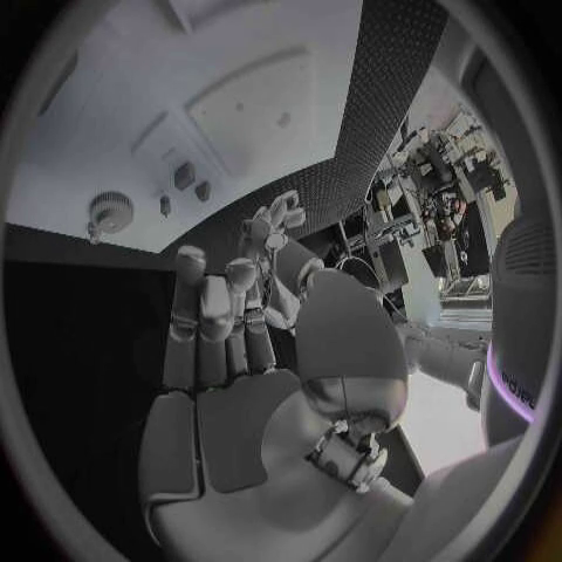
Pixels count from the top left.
(1) Tell me whether the spot at x=369, y=146 is closer to the camera than the spot at x=317, y=107.
Solution: No.
(2) Say whether the spot at x=224, y=136 sits closer to the lens than the spot at x=338, y=205 does.
Solution: Yes.
(3) Who's farther from the camera here, the spot at x=152, y=179 or the spot at x=351, y=192?
Solution: The spot at x=351, y=192.
(4) Can you measure the spot at x=265, y=157 to the spot at x=152, y=179?
Solution: 0.145 metres.
(5) Are the camera and the spot at x=265, y=157 separated by more than 0.31 metres?
Solution: No.
